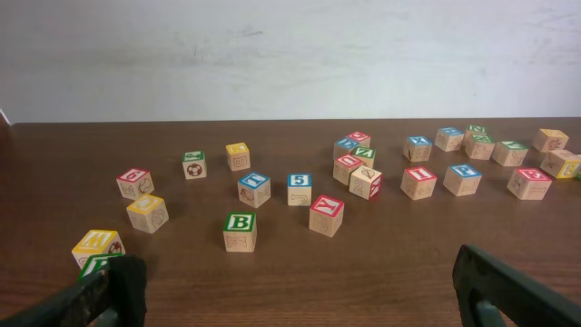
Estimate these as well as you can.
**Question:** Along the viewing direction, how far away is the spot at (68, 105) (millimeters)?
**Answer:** Roughly 597 millimeters from the viewpoint.

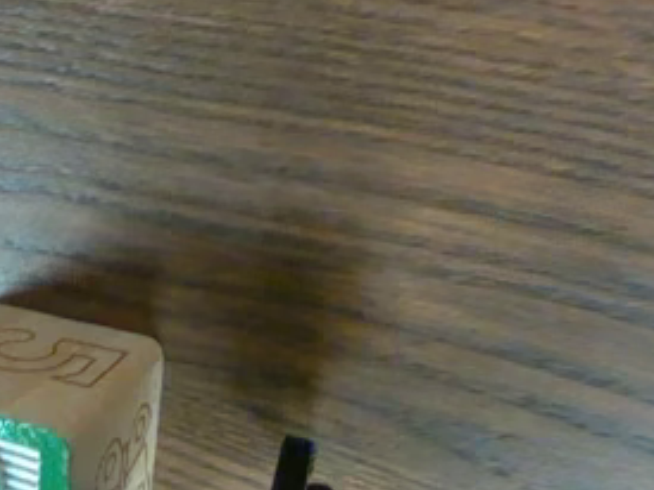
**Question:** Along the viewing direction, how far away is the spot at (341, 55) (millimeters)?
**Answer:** Roughly 96 millimeters from the viewpoint.

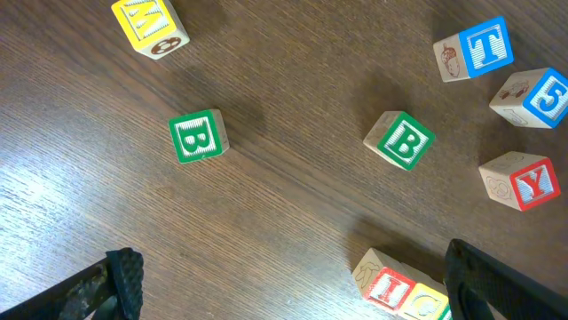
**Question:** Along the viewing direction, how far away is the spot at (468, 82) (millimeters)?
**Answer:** Roughly 216 millimeters from the viewpoint.

